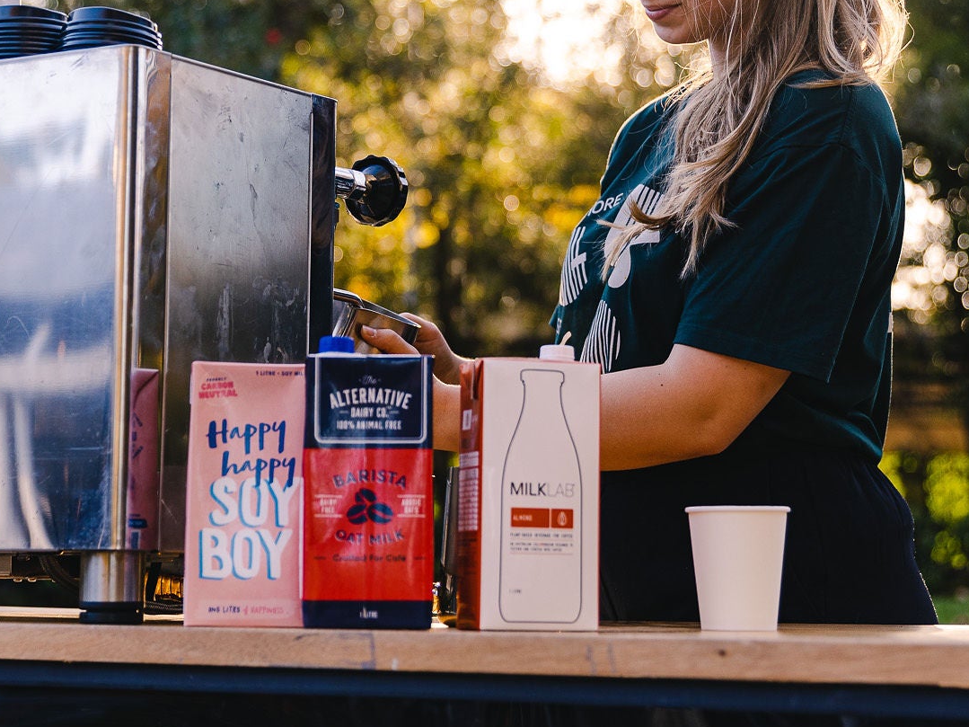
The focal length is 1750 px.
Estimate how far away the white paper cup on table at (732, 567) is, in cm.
118.1
